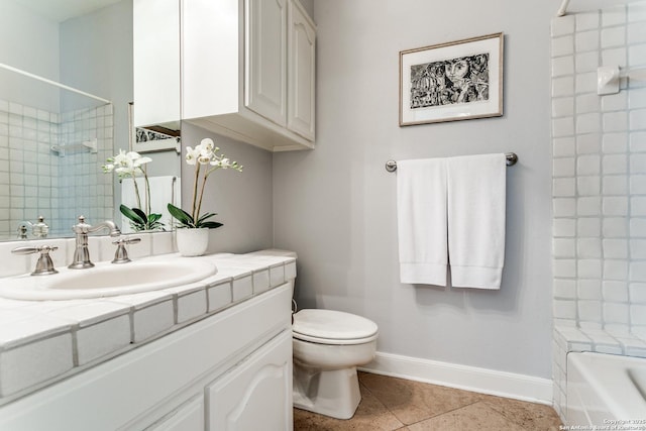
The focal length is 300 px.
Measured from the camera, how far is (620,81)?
1388 mm

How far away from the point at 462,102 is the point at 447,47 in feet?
1.04

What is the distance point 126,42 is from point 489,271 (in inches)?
75.2

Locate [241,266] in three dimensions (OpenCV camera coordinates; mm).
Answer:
(-254, 161, 945)

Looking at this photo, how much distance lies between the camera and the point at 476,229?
155 centimetres

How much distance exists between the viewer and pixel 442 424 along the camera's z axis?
137cm

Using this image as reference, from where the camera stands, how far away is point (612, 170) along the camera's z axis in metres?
1.41

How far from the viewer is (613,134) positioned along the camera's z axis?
1.40 metres

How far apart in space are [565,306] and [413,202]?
88 centimetres

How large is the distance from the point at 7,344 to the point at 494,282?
1.71m

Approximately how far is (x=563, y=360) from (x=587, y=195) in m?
0.78

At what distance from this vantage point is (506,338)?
159cm

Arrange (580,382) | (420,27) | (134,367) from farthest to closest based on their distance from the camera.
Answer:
(420,27) → (580,382) → (134,367)

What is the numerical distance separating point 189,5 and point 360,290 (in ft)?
5.49

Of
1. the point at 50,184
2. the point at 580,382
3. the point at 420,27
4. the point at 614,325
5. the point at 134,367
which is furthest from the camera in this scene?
the point at 420,27

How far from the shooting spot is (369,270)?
1837mm

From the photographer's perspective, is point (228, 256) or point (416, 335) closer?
point (228, 256)

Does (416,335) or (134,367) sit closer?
(134,367)

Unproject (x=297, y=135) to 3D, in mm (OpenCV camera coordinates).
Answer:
(-147, -456, 1728)

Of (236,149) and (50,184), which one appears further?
(236,149)

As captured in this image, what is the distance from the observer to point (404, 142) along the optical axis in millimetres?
1756

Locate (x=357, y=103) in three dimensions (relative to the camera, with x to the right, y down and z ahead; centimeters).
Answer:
(21, -69, 185)

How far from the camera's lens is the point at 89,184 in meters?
1.03
